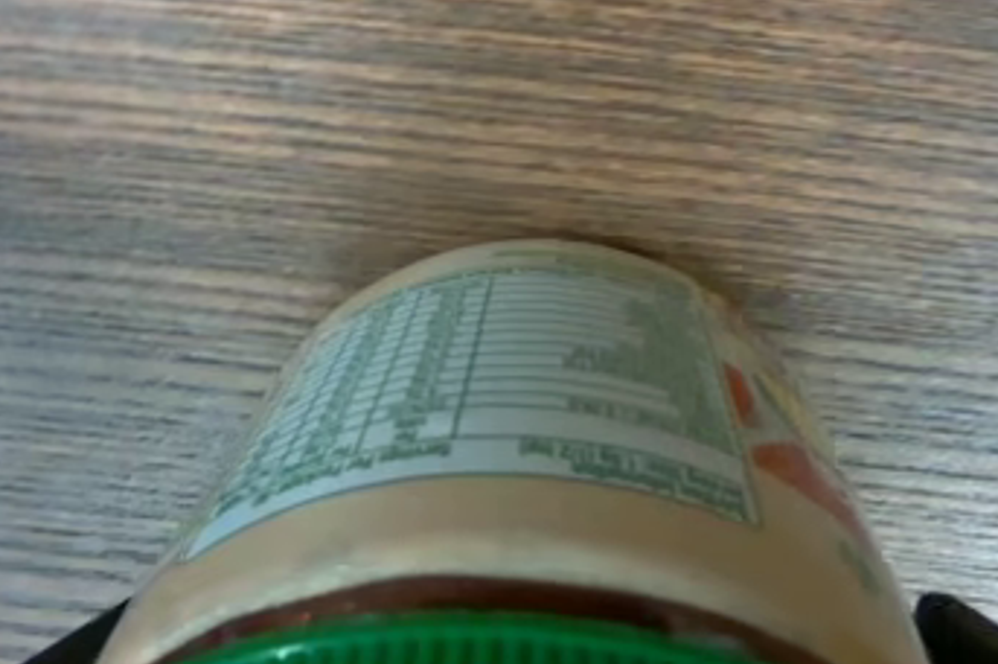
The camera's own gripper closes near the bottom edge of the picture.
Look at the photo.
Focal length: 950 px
The sideways and vertical offset from the gripper's axis to the jar at (496,441) is 0 cm to the left and 3 cm up.
